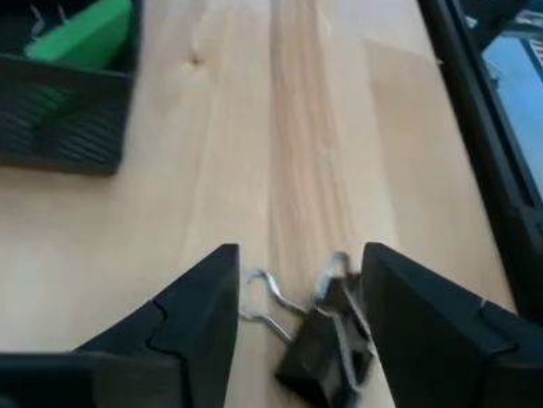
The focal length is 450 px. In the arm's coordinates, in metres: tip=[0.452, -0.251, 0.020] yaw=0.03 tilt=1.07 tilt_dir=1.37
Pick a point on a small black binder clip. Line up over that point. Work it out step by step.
Small black binder clip: at (324, 367)
Spot straight below the gripper: (264, 296)
Gap right in the picture ≈ 0.010 m
Gap up in the picture ≈ -0.020 m
Picture right, in the arm's axes = (cos(yaw), sin(yaw)) = (cos(0.03), sin(0.03)) = (1.000, 0.030)
Picture up, in the arm's axes = (-sin(yaw), cos(yaw)) = (-0.030, 1.000)
Move = gap right × picture right + gap up × picture up = 0.010 × (1.000, 0.030) + (-0.020) × (-0.030, 1.000) = (0.011, -0.020) m
New position = tip + move = (0.452, -0.251) + (0.011, -0.020) = (0.463, -0.271) m
Length of the move = √(0.011² + (-0.020)²) = 0.023 m
Already lined up (within 0.02 m)? 0.023 ≥ 0.02, so no
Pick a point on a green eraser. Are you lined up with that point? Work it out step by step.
Green eraser: at (82, 44)
Spot straight below the gripper: (264, 296)
Gap right in the picture ≈ -0.061 m
Gap up in the picture ≈ 0.055 m
Picture right, in the arm's axes = (cos(yaw), sin(yaw)) = (cos(0.03), sin(0.03)) = (1.000, 0.030)
Picture up, in the arm's axes = (-sin(yaw), cos(yaw)) = (-0.030, 1.000)
Move = gap right × picture right + gap up × picture up = -0.061 × (1.000, 0.030) + 0.055 × (-0.030, 1.000) = (-0.063, 0.053) m
New position = tip + move = (0.452, -0.251) + (-0.063, 0.053) = (0.389, -0.198) m
Length of the move = √((-0.063)² + 0.053²) = 0.082 m
Lined up (within 0.02 m)? 0.082 ≥ 0.02, so no
